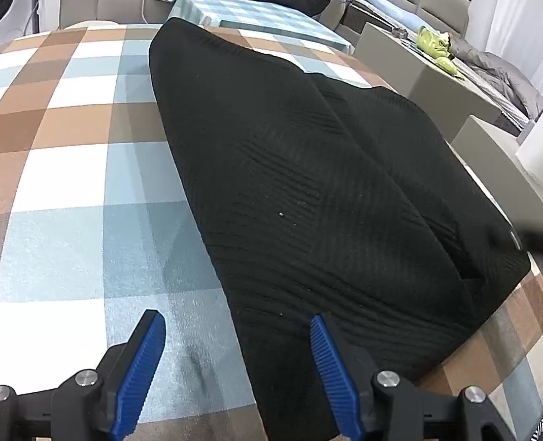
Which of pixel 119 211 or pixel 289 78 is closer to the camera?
pixel 119 211

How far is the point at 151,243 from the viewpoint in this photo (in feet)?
0.61

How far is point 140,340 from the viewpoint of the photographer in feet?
0.29

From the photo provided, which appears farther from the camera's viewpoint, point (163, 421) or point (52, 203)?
point (52, 203)

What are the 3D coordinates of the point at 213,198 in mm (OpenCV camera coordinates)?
(-34, -13, 180)

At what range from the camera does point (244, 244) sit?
0.16m

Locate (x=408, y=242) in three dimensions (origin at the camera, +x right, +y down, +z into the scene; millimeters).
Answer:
(92, 14, 193)

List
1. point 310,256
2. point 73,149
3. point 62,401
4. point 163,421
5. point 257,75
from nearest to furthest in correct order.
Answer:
point 62,401, point 163,421, point 310,256, point 73,149, point 257,75

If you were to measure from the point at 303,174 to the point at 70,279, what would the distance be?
0.16 m

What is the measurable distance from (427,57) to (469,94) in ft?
0.62

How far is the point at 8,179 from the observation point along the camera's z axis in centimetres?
17.6

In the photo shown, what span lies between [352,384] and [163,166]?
0.692 feet

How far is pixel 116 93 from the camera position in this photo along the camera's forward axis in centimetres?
28.5

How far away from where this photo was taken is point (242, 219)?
6.66 inches

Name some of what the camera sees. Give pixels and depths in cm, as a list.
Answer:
- black ribbed knit garment (317,202): 19.1 cm
- checked tablecloth (33,202): 17.3 cm

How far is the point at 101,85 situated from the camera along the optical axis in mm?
289

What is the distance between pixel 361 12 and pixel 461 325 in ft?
9.49

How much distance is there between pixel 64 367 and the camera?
0.392 feet
